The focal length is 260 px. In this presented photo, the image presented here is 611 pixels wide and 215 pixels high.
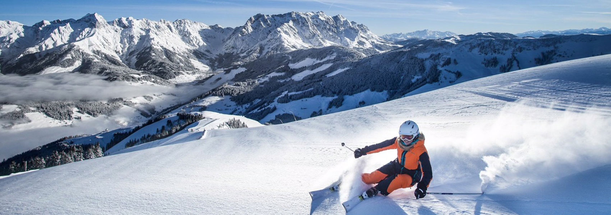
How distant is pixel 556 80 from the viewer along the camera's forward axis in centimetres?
1648

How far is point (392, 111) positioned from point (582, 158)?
951 centimetres

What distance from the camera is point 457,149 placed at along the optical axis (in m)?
7.15

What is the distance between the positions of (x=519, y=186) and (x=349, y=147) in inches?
197

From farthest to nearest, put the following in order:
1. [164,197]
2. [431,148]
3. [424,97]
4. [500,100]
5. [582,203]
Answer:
1. [424,97]
2. [500,100]
3. [431,148]
4. [164,197]
5. [582,203]

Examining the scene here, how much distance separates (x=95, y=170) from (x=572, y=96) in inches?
787

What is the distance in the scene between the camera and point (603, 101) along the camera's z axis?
10.8m

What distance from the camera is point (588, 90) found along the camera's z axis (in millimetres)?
12836

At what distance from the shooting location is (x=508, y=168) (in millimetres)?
5637

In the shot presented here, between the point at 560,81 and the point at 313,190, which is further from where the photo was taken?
the point at 560,81

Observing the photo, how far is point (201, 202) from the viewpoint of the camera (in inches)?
204

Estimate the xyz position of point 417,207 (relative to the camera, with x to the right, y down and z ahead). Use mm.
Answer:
(2047, 1837, 4684)

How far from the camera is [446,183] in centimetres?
561

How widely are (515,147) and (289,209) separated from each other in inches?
246

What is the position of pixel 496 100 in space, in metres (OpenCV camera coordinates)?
(10.63, -0.37, 14.25)

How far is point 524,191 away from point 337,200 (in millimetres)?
3431

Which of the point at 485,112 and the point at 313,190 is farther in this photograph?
the point at 485,112

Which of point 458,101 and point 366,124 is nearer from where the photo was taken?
point 366,124

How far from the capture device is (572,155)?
5.84 metres

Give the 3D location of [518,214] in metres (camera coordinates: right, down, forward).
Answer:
(3.36, 1.69, 4.03)

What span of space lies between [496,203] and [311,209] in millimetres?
3249

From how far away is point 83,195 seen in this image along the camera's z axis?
5684 mm

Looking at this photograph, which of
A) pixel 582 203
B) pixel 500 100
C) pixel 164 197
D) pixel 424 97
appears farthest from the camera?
pixel 424 97
